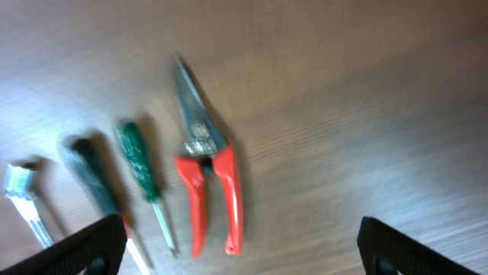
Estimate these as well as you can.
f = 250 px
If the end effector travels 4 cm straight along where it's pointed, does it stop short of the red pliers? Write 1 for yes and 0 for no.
1
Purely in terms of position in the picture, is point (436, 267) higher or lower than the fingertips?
In the picture, point (436, 267) appears lower than the fingertips.
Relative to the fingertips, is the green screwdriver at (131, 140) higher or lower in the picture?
In the picture, the green screwdriver at (131, 140) appears higher than the fingertips.
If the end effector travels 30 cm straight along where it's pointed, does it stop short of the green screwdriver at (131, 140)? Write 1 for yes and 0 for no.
0
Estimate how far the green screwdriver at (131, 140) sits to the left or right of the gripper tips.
It comes to 8.9 cm to the left.
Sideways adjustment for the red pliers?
It's 2.9 cm to the left.
